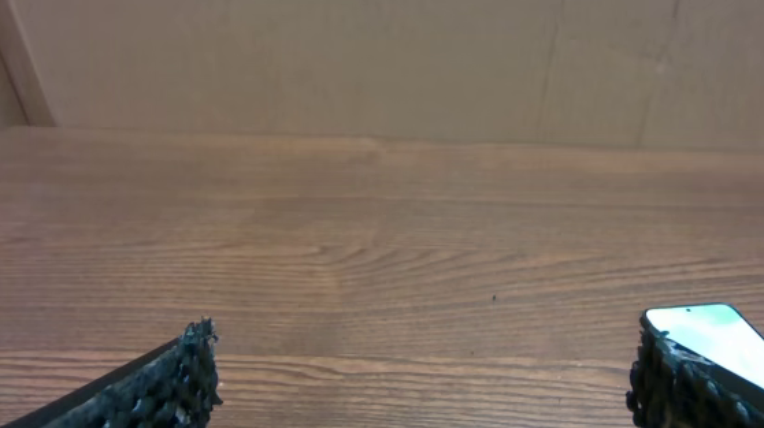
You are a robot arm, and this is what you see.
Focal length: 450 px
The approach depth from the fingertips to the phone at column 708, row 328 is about 7.0 in.
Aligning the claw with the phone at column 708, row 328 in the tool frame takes 8.0 in to the right and 6.1 in down.
